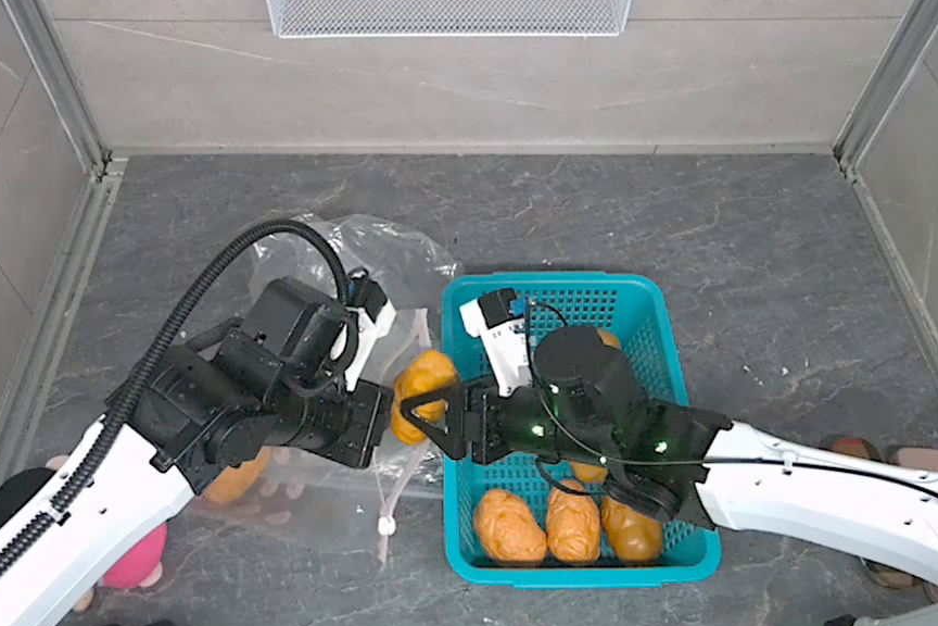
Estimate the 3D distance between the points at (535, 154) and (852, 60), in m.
0.475
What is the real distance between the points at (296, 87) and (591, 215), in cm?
47.5
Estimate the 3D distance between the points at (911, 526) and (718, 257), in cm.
66.3
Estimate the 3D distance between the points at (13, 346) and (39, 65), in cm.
38.5
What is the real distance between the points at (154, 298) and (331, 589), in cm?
45.8
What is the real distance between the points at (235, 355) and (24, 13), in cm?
72.9
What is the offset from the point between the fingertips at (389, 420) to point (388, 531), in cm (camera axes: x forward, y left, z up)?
-1.1, 0.0, -9.9
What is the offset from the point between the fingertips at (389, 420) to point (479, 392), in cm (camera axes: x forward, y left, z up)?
-5.6, -8.0, 3.7
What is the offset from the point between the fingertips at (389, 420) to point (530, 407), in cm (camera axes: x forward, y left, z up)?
-5.3, -12.4, 2.5
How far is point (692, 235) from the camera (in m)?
1.138
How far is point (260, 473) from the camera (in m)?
0.874
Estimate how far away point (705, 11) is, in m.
1.083
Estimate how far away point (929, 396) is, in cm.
98.0
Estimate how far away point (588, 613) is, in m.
0.817
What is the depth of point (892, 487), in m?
0.491
